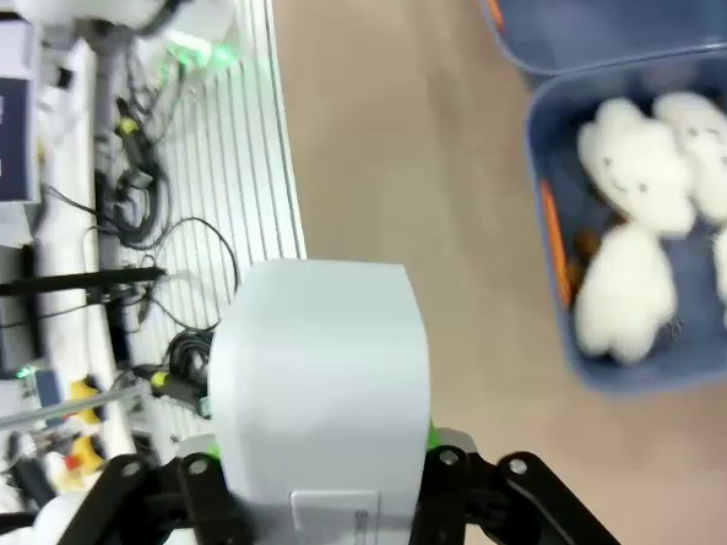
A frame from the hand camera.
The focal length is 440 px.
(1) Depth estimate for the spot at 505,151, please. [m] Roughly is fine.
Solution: Maybe 0.36 m.
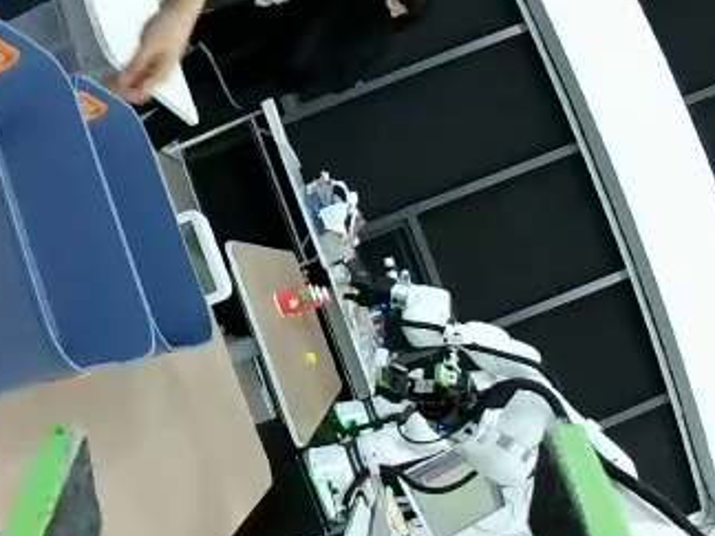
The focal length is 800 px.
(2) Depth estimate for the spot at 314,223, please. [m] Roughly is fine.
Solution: Maybe 4.05 m.
